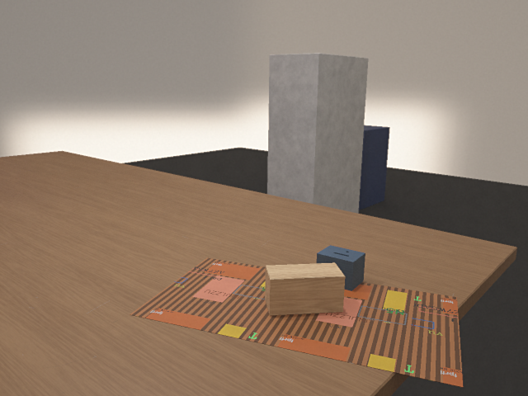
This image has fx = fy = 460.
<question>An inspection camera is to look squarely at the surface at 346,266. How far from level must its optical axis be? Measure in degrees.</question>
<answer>0 degrees</answer>
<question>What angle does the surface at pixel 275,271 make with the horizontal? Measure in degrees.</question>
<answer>0 degrees</answer>
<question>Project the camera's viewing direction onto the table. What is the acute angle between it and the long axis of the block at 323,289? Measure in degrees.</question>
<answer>83 degrees</answer>
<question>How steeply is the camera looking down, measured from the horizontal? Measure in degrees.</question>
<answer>14 degrees</answer>
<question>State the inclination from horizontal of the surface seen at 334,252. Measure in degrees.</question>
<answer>1 degree</answer>
